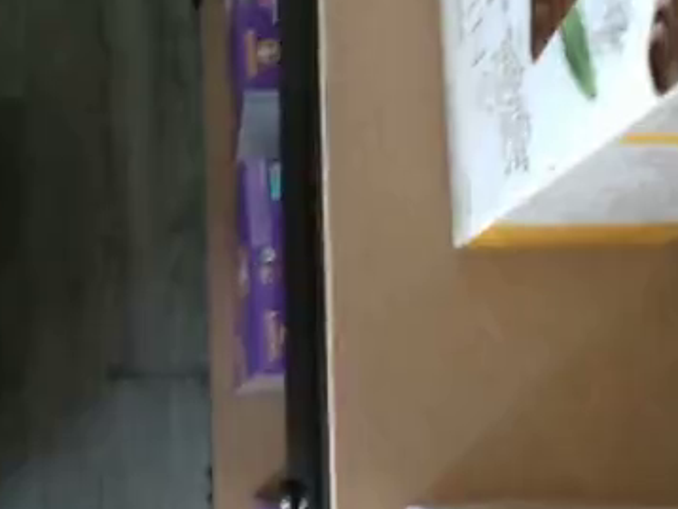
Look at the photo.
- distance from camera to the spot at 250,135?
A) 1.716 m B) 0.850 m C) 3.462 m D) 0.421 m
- B) 0.850 m
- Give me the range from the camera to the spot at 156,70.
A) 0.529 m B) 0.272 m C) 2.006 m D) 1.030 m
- D) 1.030 m
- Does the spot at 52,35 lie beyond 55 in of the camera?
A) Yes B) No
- B) No
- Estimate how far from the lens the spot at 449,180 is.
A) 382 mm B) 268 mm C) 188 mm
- B) 268 mm
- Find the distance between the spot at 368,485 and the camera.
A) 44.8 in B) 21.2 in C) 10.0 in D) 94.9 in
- C) 10.0 in
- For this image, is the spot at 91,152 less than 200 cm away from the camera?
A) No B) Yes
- B) Yes
